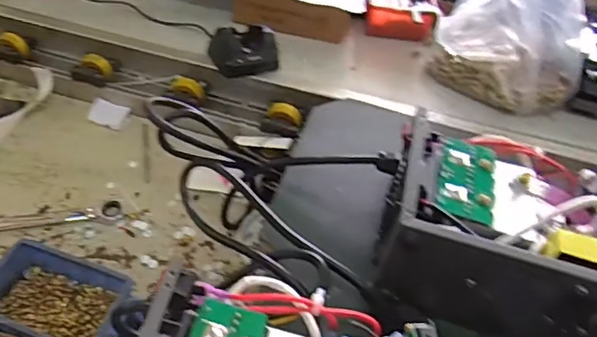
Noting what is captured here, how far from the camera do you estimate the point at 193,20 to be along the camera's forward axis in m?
0.78

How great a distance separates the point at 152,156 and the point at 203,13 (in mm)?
239

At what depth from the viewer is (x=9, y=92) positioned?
29.78 inches

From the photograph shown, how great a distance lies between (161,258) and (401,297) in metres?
0.28

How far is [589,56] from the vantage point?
736mm

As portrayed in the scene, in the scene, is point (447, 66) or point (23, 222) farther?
point (447, 66)

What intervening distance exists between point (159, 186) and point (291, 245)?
251mm

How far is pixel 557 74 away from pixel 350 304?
435 mm

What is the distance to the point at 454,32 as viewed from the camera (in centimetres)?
71.1

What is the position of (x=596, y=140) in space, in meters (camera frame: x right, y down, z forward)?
(0.384, -0.036, 0.738)

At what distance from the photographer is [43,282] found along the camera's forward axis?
555 mm

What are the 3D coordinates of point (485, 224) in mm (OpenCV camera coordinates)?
(153, 47, 459)

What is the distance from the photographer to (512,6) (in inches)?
27.63

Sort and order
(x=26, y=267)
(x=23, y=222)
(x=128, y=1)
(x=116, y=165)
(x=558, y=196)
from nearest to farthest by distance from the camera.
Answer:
1. (x=558, y=196)
2. (x=26, y=267)
3. (x=23, y=222)
4. (x=116, y=165)
5. (x=128, y=1)

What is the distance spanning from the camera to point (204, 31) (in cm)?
76.1

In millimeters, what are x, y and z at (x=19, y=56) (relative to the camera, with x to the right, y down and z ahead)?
(-420, -169, 749)

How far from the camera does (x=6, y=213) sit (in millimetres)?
631

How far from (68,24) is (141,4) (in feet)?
0.40

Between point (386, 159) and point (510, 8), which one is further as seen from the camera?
point (510, 8)

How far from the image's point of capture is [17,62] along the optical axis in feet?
2.45

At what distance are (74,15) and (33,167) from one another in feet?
0.82

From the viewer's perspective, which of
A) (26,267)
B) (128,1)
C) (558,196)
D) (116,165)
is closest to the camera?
(558,196)

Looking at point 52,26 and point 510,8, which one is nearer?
point 510,8
